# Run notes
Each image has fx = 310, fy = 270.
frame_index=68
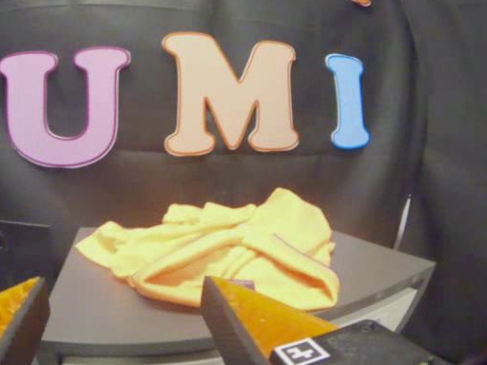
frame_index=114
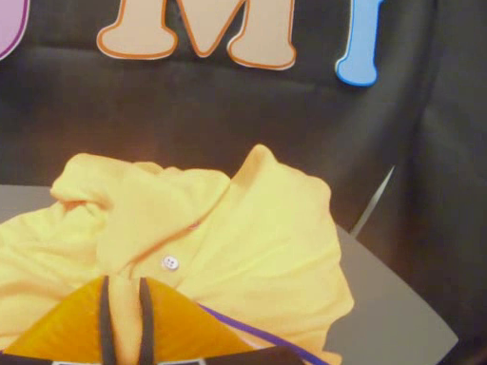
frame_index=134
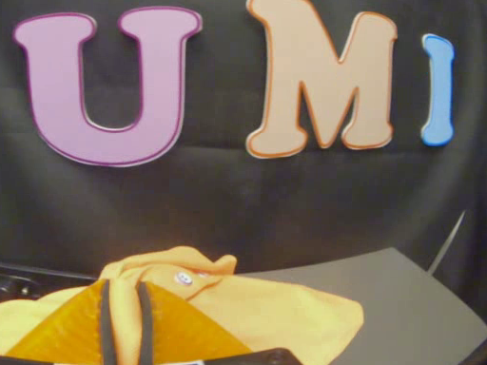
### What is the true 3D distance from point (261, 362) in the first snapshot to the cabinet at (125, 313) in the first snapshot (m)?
0.151

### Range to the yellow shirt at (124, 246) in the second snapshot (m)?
0.163

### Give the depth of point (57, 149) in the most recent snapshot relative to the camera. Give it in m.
0.455

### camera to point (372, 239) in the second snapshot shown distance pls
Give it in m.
0.904

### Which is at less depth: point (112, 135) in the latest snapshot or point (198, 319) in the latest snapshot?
point (198, 319) in the latest snapshot

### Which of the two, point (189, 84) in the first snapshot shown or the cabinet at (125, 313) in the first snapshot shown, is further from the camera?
point (189, 84) in the first snapshot shown

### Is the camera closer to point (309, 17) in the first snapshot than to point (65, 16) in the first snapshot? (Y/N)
N

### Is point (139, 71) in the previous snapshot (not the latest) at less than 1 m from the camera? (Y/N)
Y

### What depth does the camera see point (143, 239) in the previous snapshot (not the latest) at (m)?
0.170

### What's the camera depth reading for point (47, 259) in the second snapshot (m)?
0.137

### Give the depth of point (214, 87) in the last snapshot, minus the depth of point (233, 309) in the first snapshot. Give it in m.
0.350

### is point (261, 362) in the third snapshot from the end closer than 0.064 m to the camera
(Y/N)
N

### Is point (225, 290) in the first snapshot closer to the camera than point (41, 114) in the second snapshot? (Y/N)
Y

